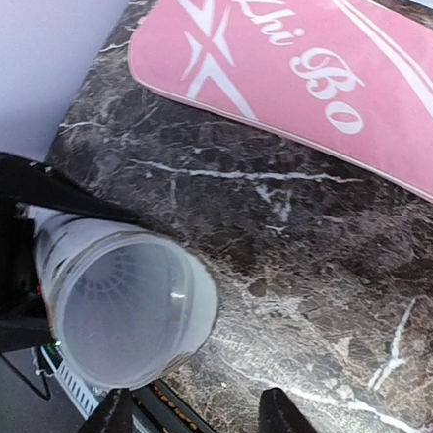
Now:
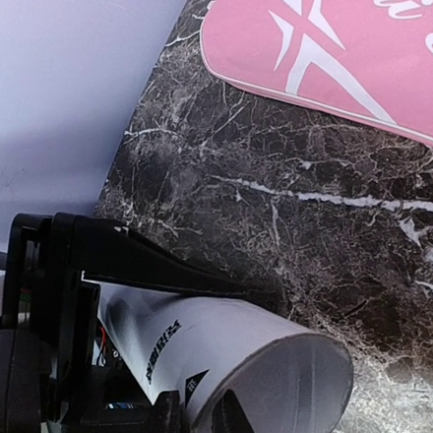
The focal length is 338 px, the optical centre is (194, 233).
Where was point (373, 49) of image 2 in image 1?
[253, 67]
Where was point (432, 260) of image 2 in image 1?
[277, 211]
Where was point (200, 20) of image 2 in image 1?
[131, 31]
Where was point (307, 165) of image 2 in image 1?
[198, 151]
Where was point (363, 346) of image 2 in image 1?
[232, 273]
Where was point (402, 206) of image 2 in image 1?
[259, 176]
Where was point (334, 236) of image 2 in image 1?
[212, 199]
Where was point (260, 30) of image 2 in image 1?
[176, 47]
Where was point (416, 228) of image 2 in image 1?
[267, 191]
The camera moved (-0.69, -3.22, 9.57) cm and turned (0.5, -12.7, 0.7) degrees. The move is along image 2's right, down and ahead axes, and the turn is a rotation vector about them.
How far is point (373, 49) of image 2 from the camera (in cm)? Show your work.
Same point in image 1: (253, 67)
Lens distortion: too large to triangulate
Depth by eye ~ 20.3 cm
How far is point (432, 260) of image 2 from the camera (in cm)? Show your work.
Same point in image 1: (277, 211)
Lens distortion: too large to triangulate
Depth by eye ~ 15.8 cm
